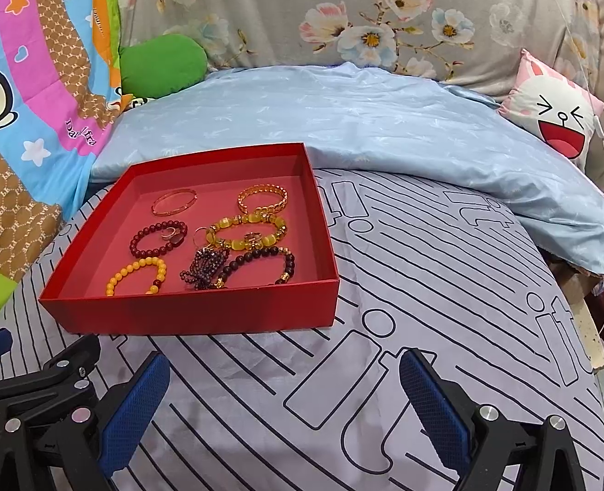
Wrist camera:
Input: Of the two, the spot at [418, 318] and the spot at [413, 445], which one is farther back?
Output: spot at [418, 318]
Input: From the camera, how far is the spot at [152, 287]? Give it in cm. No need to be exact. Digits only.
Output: 22
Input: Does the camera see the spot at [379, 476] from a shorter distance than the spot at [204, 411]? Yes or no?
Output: Yes.
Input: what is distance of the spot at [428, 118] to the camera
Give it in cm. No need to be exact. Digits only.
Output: 53
